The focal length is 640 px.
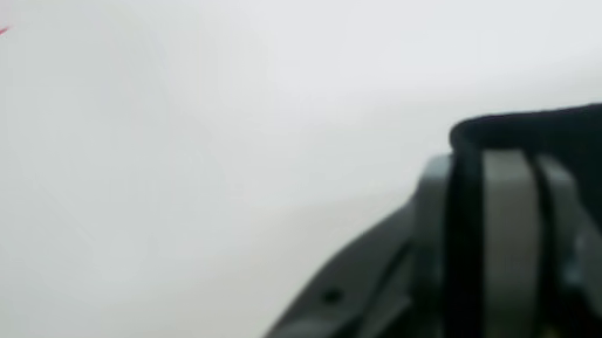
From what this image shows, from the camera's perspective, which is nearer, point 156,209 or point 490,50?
point 490,50

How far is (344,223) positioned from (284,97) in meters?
0.039

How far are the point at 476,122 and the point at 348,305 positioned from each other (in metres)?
0.079

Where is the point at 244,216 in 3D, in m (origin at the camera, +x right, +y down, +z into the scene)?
(-0.015, 0.014, 0.196)

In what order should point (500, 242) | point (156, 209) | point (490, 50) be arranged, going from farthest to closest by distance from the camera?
point (156, 209), point (490, 50), point (500, 242)

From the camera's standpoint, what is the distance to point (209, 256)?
0.664ft

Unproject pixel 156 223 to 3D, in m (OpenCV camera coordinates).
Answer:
(-0.042, 0.017, 0.213)

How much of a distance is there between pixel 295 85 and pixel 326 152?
0.021m

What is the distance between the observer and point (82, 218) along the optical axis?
229mm

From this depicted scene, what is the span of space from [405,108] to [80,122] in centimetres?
11.1

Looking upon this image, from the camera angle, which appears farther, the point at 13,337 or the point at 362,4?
the point at 13,337

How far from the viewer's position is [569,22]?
0.146 m

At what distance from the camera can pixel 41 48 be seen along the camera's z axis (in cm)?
23.8

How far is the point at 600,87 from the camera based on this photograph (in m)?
0.142

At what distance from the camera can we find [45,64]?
23.7 centimetres

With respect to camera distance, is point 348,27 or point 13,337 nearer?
point 348,27

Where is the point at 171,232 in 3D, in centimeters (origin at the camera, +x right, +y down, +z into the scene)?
(-3.7, 2.0, 21.0)

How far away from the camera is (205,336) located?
20.4 cm

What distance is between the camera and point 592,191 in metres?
0.129

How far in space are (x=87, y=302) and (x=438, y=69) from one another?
0.138m

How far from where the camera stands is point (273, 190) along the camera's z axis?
0.626 ft

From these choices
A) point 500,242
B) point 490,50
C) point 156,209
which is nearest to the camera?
point 500,242
